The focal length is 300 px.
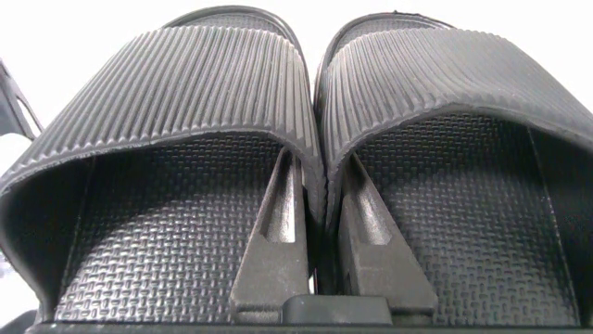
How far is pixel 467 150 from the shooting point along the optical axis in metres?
0.122

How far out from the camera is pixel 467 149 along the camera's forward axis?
12.2cm

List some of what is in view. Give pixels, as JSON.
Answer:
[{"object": "black slippers", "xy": [185, 110]}]

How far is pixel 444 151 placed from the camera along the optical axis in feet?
0.394
